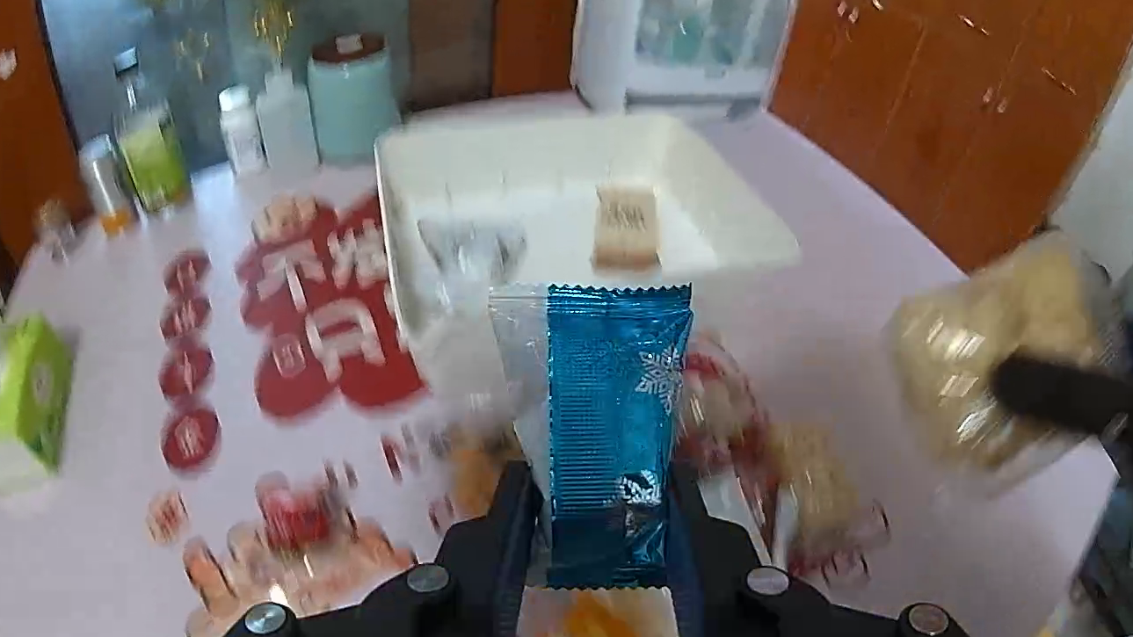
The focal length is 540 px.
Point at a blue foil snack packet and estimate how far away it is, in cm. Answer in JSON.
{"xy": [613, 343], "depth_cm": 11.6}
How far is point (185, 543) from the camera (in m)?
0.270
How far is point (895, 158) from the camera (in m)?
1.745
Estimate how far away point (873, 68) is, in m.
1.657
